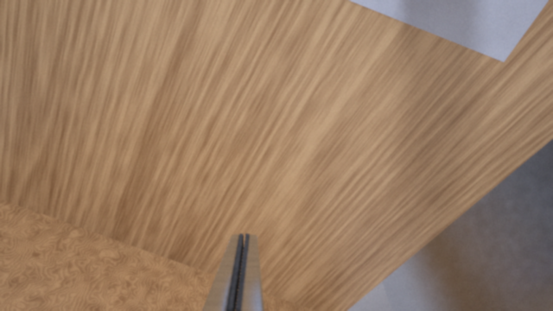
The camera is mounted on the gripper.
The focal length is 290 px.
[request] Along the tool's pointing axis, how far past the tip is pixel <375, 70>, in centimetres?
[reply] 20.0 centimetres
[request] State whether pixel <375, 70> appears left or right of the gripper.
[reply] right
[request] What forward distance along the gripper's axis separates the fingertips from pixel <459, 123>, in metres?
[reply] 0.205 metres
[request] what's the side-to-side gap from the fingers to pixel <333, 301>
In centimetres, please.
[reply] right by 11.0 centimetres
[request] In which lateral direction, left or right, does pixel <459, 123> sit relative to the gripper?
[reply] right
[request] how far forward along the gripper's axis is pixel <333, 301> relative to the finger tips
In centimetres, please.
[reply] 24.6 centimetres
